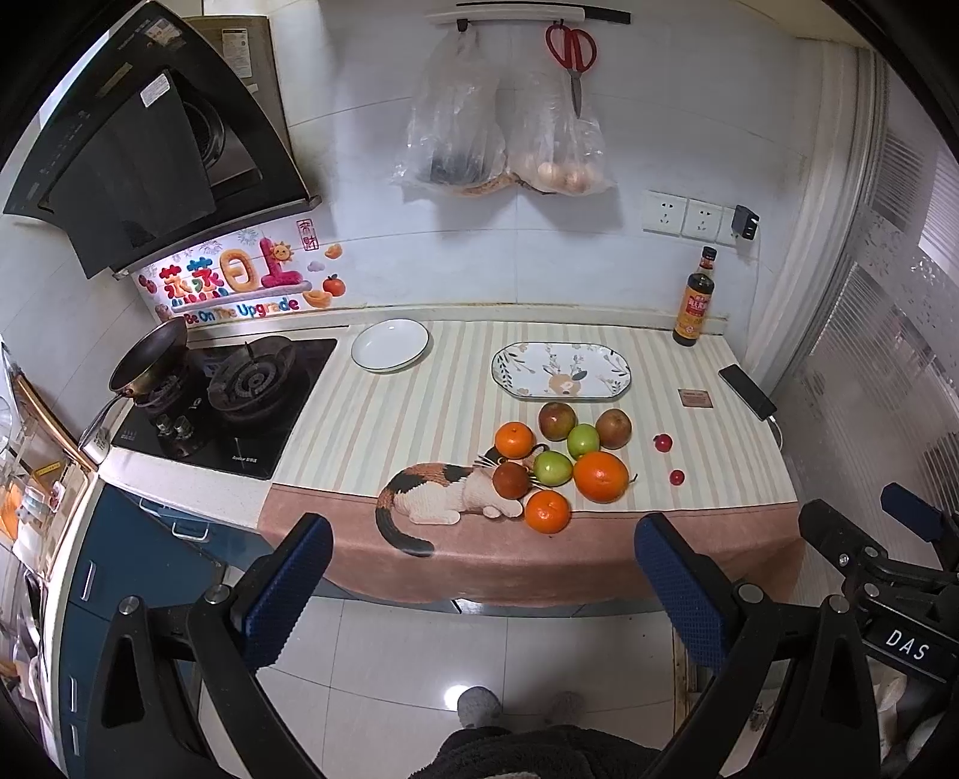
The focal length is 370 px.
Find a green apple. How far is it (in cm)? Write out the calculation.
Pixel: (553, 468)
Endpoints: (534, 463), (571, 475)
Apparent size = sqrt((571 - 534)^2 + (475 - 463)^2) = 39 px
True size: about 6.0 cm
Depth = focal length * true size / apparent size = 370 * 6.0 / 39 = 56.9 cm
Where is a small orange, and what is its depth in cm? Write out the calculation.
Pixel: (514, 439)
Endpoints: (499, 427), (529, 453)
Apparent size = sqrt((529 - 499)^2 + (453 - 427)^2) = 40 px
True size: about 6.4 cm
Depth = focal length * true size / apparent size = 370 * 6.4 / 40 = 59.2 cm
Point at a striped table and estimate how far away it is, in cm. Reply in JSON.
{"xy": [420, 414], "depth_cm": 68.5}
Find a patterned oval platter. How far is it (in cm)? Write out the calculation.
Pixel: (510, 375)
Endpoints: (491, 370), (630, 373)
Apparent size = sqrt((630 - 491)^2 + (373 - 370)^2) = 139 px
True size: about 28.3 cm
Depth = focal length * true size / apparent size = 370 * 28.3 / 139 = 75.3 cm
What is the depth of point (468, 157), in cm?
49.8
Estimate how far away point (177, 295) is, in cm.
82.9
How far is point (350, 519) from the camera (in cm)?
54.6
